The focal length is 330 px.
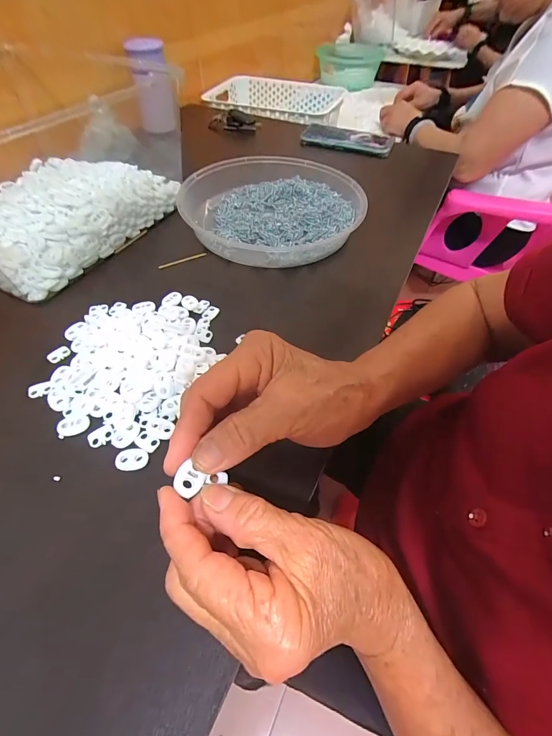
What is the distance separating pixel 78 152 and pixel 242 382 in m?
0.587

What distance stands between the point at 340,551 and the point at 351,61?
157.9 centimetres

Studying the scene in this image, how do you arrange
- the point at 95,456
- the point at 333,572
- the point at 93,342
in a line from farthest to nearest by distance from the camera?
the point at 93,342 > the point at 95,456 > the point at 333,572

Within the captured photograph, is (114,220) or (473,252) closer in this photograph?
(114,220)

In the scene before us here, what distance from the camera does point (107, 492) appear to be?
0.232 metres

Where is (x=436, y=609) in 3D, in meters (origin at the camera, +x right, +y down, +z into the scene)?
(0.111, 0.168, 0.231)

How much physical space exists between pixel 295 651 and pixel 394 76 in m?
1.767

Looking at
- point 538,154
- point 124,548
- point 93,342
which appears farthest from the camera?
point 538,154

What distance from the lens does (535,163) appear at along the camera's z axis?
2.551ft

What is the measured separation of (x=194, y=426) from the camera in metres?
0.177

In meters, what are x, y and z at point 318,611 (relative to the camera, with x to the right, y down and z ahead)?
(0.018, 0.101, 0.139)

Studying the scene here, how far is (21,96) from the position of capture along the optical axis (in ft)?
1.660

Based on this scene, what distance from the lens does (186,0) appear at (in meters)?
0.786

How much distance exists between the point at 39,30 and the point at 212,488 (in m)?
0.704

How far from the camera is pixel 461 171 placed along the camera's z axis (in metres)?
0.786

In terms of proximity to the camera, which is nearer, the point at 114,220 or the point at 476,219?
the point at 114,220

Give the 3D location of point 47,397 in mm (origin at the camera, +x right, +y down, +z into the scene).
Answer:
(-188, 24, 274)

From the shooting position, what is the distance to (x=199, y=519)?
0.171 metres

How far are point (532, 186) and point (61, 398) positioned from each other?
1085 mm

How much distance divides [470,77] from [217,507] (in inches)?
79.89

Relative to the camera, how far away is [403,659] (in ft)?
0.530

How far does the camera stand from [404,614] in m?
0.164

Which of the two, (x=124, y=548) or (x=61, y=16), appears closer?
(x=124, y=548)
